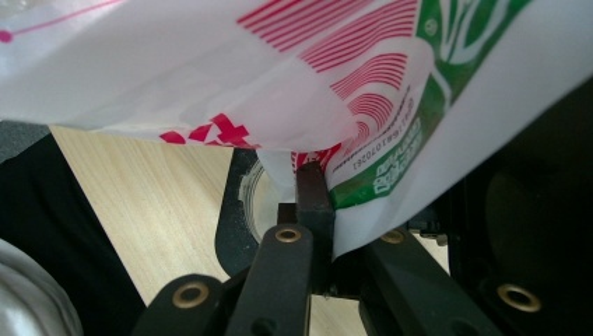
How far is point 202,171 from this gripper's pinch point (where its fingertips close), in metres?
0.134

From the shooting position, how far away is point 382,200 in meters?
0.068

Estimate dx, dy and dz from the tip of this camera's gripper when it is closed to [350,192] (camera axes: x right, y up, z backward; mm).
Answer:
(5, 0, 33)

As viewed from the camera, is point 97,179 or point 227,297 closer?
point 227,297

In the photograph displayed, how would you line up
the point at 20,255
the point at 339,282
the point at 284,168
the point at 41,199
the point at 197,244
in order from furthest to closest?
1. the point at 41,199
2. the point at 20,255
3. the point at 197,244
4. the point at 284,168
5. the point at 339,282

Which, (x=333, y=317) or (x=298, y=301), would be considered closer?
(x=298, y=301)

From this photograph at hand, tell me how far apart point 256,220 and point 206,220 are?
9.6 cm

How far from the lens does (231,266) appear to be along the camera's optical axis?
113mm

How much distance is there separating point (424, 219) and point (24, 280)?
0.313 m

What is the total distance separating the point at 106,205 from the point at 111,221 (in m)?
0.014

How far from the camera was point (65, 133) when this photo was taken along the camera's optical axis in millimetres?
245

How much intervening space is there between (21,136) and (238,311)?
1296 mm

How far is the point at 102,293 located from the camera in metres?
0.278

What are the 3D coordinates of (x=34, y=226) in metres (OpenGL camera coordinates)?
(-0.255, -0.057, -0.294)

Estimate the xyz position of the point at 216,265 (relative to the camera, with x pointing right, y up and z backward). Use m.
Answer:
(-0.052, -0.064, -0.198)

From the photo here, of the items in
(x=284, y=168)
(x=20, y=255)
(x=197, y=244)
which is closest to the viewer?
(x=284, y=168)

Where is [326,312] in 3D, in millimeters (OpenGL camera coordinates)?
(18, -87, -182)

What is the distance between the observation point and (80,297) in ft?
0.901

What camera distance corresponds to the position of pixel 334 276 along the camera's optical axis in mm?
83

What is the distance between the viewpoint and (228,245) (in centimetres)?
11.9

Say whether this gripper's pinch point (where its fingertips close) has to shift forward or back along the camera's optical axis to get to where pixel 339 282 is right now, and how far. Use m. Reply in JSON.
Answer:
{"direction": "back", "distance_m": 0.029}

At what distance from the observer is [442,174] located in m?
0.053

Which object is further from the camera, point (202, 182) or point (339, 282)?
point (202, 182)

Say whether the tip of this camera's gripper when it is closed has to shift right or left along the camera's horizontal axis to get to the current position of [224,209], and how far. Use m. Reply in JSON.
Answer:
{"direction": "left", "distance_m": 0.038}

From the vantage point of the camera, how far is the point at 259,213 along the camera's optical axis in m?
0.128

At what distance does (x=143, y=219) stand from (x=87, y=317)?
0.137 meters

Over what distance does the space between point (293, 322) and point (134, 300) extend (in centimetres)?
29.5
